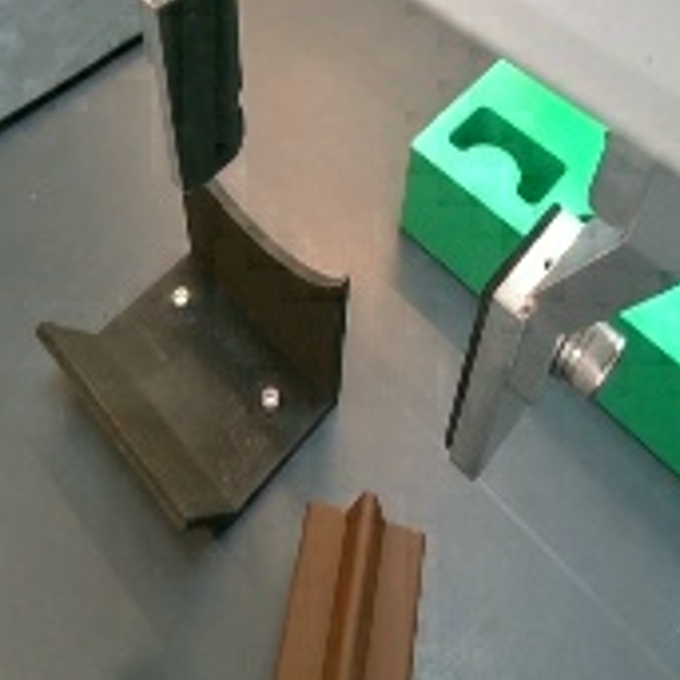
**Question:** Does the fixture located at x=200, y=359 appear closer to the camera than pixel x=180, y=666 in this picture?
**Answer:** nope

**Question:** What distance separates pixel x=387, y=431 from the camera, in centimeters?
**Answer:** around 33.7 cm

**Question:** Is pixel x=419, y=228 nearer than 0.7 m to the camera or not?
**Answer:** yep

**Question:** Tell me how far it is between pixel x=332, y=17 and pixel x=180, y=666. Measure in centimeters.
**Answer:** around 40.6 cm

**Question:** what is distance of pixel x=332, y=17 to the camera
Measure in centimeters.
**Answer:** around 52.4 cm

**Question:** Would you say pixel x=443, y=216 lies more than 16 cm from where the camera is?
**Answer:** yep

